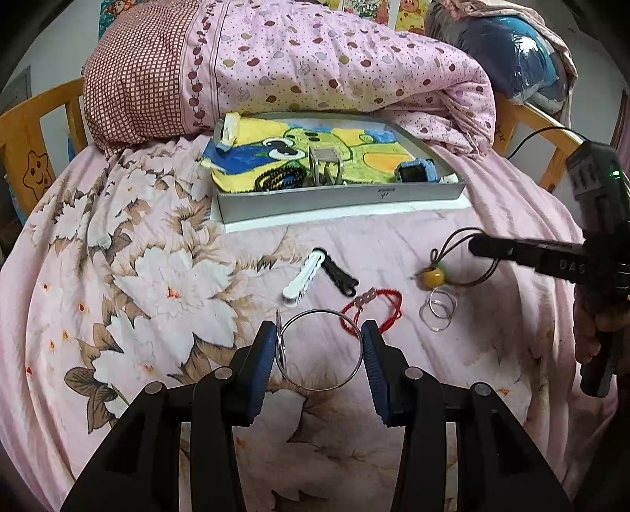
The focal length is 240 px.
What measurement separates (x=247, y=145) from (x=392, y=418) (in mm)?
389

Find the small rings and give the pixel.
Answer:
[437, 311]

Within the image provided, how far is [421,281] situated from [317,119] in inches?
14.17

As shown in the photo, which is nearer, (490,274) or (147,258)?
(147,258)

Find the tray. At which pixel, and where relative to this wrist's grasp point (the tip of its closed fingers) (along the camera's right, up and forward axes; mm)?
[339,199], offset (25, 105, 120)

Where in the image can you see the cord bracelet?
(459,258)

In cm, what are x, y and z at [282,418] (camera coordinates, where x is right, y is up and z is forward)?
(-2.0, -9.0, 12.1)

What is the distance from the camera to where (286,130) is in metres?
0.380

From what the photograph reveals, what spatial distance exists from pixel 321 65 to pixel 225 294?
37.2cm

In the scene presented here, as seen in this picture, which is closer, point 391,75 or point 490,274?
point 490,274

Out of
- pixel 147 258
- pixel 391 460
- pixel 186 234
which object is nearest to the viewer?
pixel 391 460

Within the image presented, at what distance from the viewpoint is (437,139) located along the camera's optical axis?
0.431 metres

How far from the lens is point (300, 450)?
0.355 feet

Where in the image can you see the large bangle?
(356, 335)

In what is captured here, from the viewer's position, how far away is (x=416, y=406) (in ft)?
0.198

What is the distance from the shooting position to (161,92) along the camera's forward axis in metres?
0.255

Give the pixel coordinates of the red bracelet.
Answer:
(372, 311)

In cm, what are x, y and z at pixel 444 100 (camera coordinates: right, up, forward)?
(30.0, 38.6, 40.7)

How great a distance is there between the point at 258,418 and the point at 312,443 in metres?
0.035

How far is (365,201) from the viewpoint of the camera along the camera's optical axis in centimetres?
26.5

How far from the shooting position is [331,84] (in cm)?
32.0

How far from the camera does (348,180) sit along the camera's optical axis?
0.303 metres
